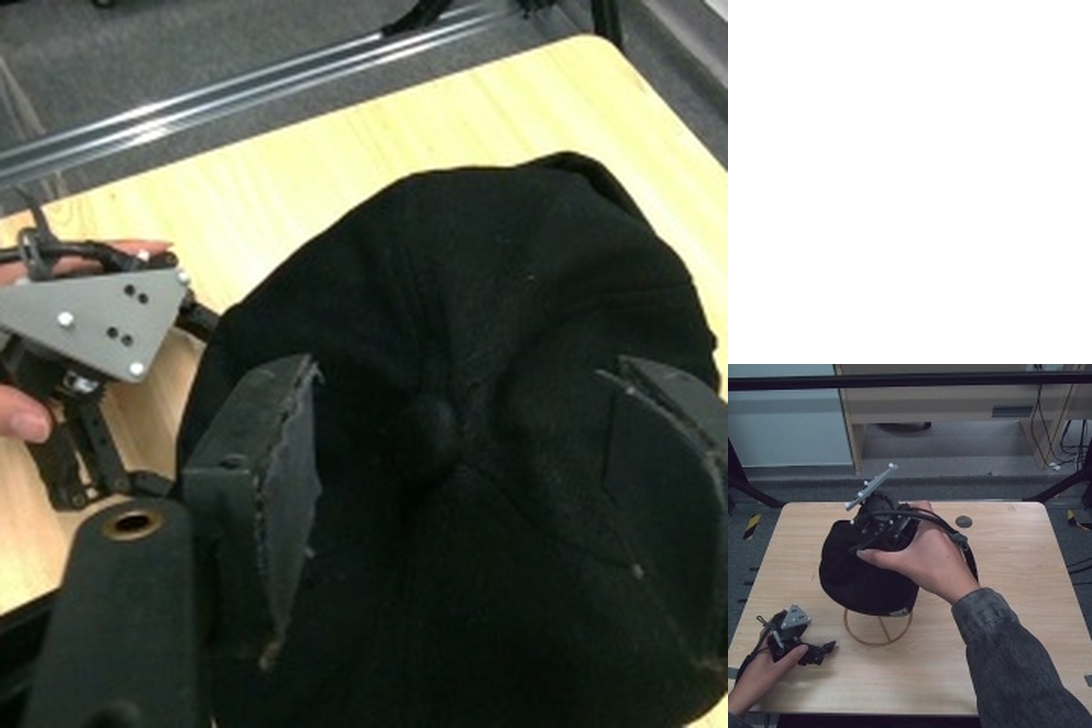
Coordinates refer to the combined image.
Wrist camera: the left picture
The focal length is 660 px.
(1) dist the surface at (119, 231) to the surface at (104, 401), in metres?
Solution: 0.126 metres
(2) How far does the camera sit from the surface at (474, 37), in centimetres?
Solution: 146.2 centimetres
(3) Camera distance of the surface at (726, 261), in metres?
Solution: 0.468 metres
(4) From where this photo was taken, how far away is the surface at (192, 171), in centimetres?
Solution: 48.2 centimetres
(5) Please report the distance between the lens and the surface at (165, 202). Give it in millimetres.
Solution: 470 millimetres
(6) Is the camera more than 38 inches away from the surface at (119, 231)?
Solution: No
